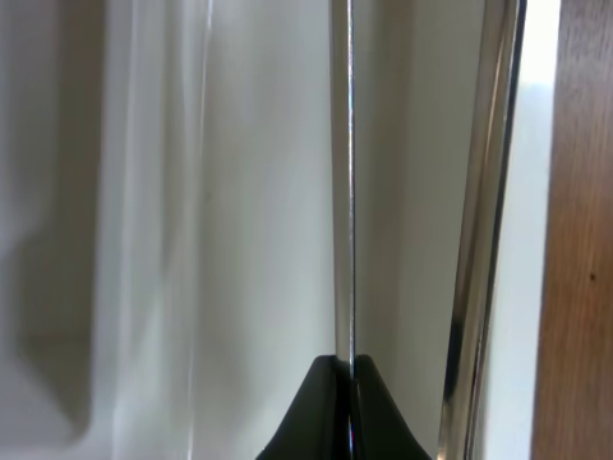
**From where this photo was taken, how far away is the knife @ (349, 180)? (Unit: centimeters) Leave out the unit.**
15.2

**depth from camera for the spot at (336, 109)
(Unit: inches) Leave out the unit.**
5.9

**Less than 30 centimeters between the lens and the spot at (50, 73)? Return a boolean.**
true

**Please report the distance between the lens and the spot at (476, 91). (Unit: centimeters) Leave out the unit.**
15.4

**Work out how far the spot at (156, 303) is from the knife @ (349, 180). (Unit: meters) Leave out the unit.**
0.079

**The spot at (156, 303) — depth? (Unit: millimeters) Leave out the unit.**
145

